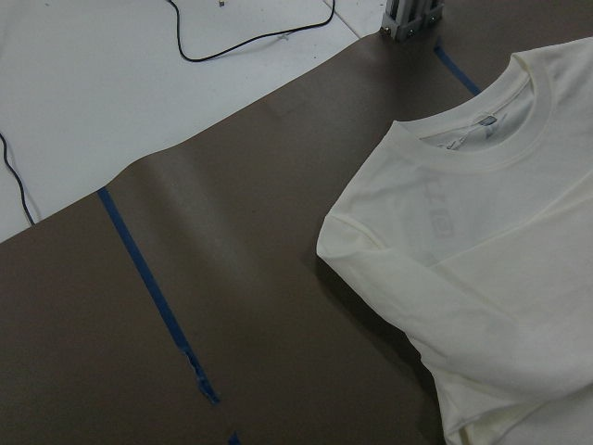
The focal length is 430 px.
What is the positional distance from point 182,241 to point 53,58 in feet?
1.458

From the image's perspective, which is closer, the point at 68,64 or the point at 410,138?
the point at 410,138

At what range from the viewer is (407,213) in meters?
0.426

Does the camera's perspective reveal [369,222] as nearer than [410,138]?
Yes

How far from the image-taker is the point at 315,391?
370 millimetres

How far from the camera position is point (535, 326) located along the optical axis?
379mm

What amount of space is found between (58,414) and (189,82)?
45.8 cm

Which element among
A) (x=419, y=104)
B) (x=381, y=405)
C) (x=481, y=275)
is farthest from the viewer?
(x=419, y=104)

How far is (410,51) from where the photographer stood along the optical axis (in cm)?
49.7

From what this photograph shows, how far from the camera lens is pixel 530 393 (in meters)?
0.353

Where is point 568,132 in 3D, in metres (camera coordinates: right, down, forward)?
(0.283, -0.097, 0.448)

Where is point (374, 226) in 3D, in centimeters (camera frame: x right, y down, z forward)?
(7.6, 0.2, 42.2)

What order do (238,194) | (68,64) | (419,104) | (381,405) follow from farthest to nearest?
(68,64) → (419,104) → (238,194) → (381,405)

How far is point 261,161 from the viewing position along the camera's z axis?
45.5 centimetres

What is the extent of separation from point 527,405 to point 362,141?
11.28 inches

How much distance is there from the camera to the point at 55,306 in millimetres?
409

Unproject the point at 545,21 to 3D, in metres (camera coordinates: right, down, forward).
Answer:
(0.292, -0.239, 0.505)

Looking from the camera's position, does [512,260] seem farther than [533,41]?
No

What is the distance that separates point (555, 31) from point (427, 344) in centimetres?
40.4

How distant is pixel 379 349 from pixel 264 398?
109 millimetres

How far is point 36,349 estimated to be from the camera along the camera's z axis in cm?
39.4

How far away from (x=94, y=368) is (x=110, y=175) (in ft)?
0.926

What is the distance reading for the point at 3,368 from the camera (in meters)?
0.389
